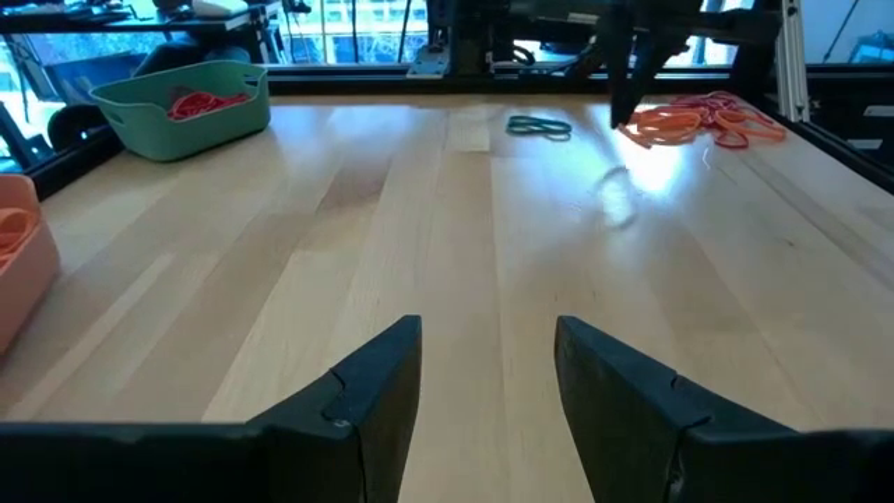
1. Looking at the gripper, is the orange basket @ (30,253) off to its left or its right?
Options: left | right
left
2. What distance separates the orange basket @ (30,253) from the camera?
Options: 25.4 cm | 42.4 cm
25.4 cm
